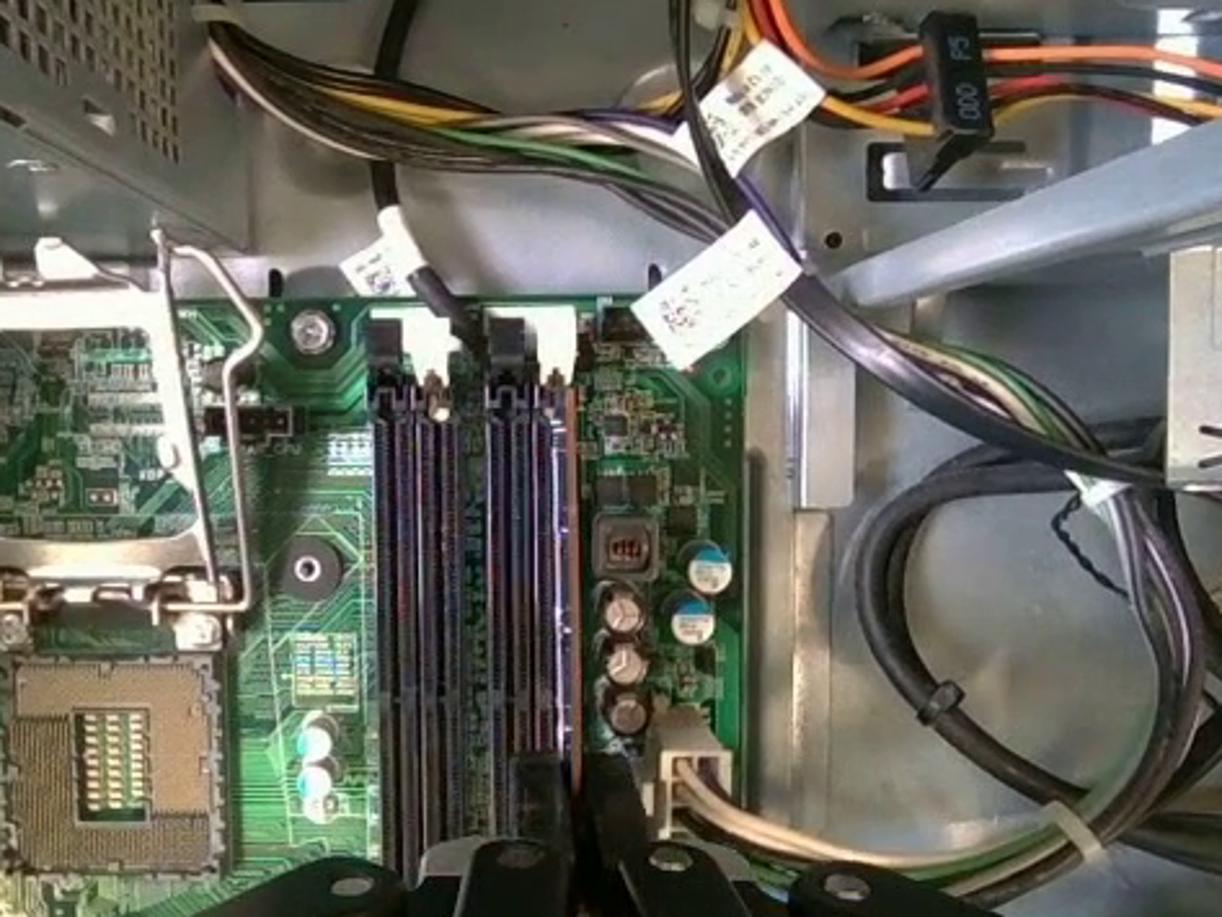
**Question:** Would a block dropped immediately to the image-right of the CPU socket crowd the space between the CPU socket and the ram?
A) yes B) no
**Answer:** A

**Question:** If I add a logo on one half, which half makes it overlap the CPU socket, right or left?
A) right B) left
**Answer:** B

